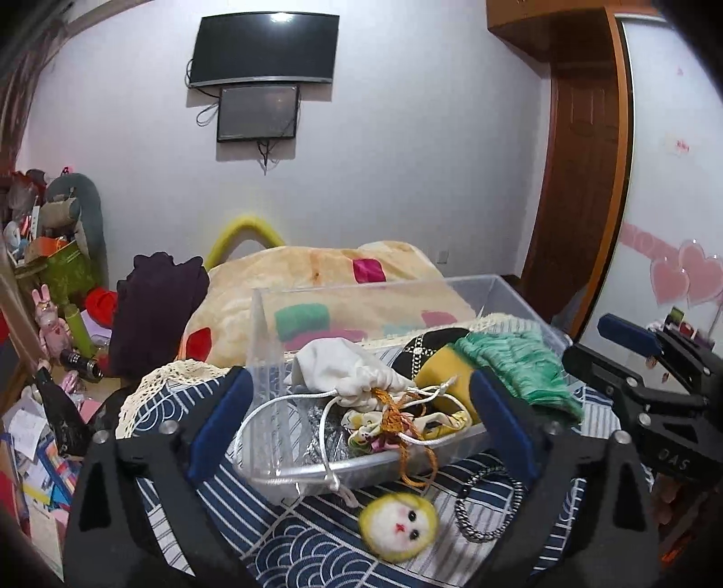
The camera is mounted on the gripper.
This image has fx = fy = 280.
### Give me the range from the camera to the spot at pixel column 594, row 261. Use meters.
1.375m.

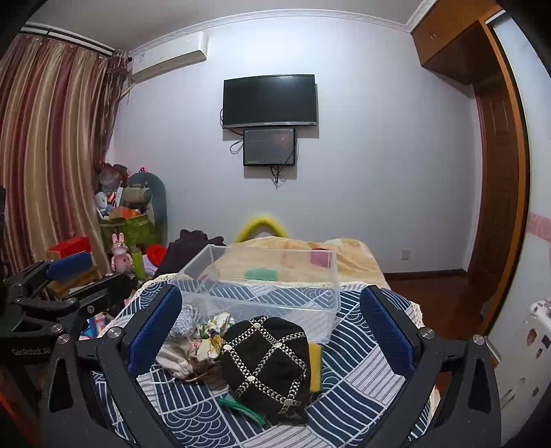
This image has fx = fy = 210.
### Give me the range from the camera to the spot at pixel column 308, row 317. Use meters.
0.246m.

